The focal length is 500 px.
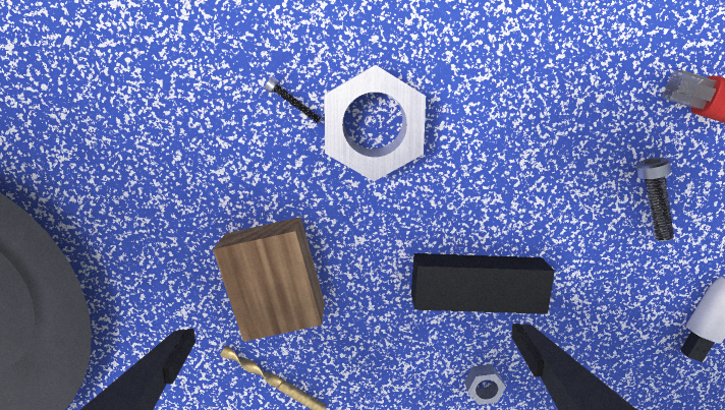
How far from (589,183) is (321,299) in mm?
130

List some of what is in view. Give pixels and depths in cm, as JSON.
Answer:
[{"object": "block", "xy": [270, 279], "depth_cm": 21.1}, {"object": "plug", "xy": [717, 98], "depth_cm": 19.9}, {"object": "bolt", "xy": [290, 99], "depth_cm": 20.8}, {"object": "nut", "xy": [390, 153], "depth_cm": 19.8}]

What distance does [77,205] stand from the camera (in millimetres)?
223

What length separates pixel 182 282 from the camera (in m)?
0.233

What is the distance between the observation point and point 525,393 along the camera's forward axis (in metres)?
0.251

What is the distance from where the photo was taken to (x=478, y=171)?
0.221m

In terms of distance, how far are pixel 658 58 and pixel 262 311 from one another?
7.73 inches

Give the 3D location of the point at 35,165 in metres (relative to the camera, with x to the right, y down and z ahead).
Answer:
(-0.141, -0.017, 0.218)

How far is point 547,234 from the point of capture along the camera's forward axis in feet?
0.751

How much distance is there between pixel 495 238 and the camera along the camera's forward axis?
0.229 meters

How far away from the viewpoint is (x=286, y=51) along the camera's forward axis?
0.207 m

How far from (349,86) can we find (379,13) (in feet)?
0.119

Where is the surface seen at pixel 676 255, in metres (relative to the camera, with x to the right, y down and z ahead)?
(0.145, 0.024, 0.232)

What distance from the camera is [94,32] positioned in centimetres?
20.4

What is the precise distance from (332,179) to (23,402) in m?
0.179
